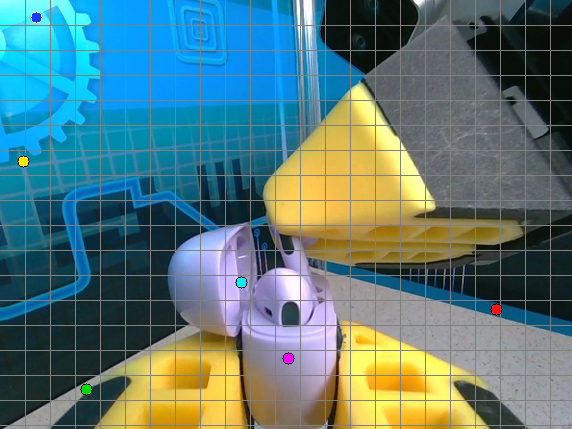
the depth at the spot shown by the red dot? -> About 25.8 inches from the camera.
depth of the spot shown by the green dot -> It's roughly 20.4 inches from the lens.
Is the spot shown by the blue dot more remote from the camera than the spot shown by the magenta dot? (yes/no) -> Yes.
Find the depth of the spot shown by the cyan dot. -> About 3.2 inches from the camera.
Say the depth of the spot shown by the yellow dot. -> Estimated at 17.7 inches.
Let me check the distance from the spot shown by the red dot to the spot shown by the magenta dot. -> I'd say 28.6 inches.
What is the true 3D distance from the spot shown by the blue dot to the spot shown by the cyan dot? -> Roughly 21.7 inches.
